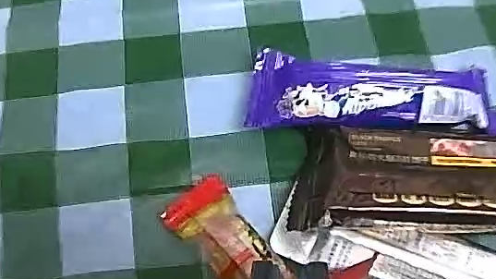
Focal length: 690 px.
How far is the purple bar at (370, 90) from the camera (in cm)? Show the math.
Real span: about 11.0 cm
Edges: (249, 88), (487, 93)
Span in pixels = sqrt((487 - 249)^2 + (93 - 88)^2) = 238 px
Distance from the camera = focal length * real span / span in pixels = 690 * 11.0 / 238 = 31.9 cm
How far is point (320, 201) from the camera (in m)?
0.28
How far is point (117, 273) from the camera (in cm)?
27.7
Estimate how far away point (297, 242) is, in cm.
28.2
